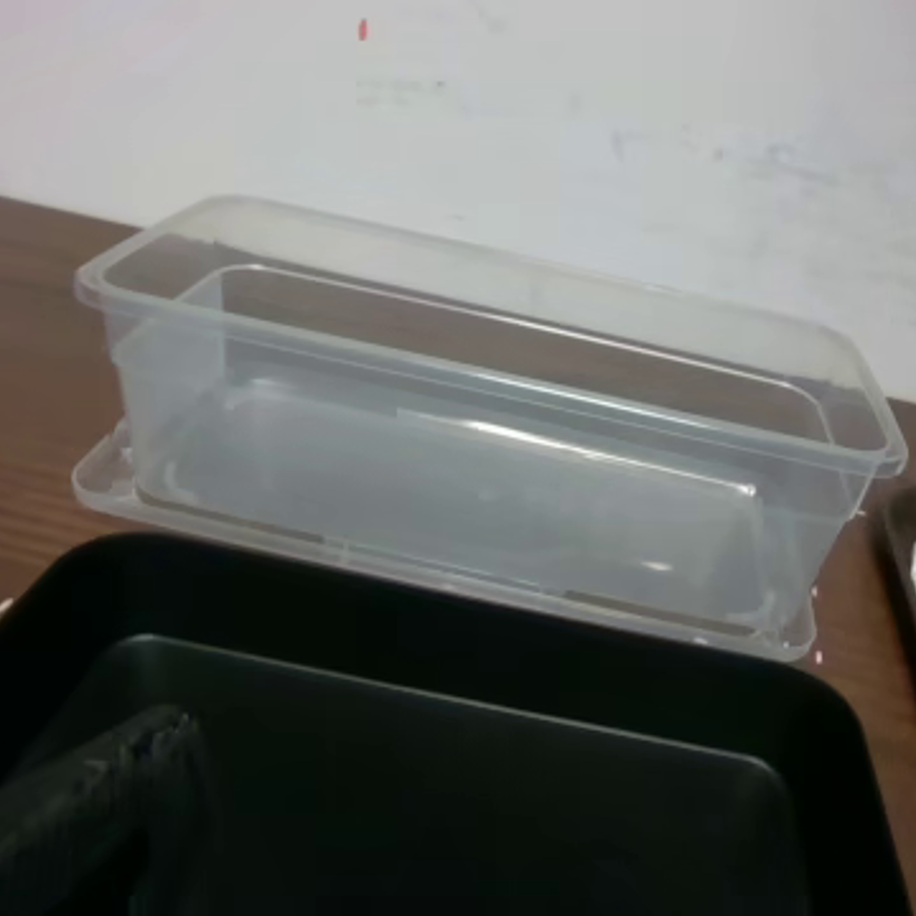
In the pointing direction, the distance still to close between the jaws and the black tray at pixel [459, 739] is 14.3 centimetres.
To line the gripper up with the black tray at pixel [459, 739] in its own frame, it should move 3.7 centimetres to the left and 14.0 centimetres down.
